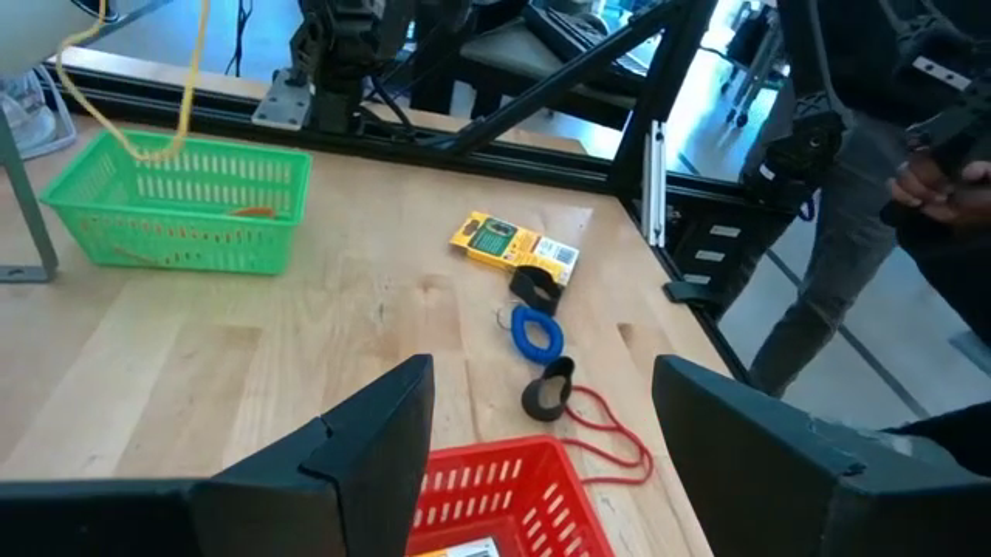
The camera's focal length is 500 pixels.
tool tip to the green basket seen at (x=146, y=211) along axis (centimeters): 21.9
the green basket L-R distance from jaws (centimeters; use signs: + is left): +23.9
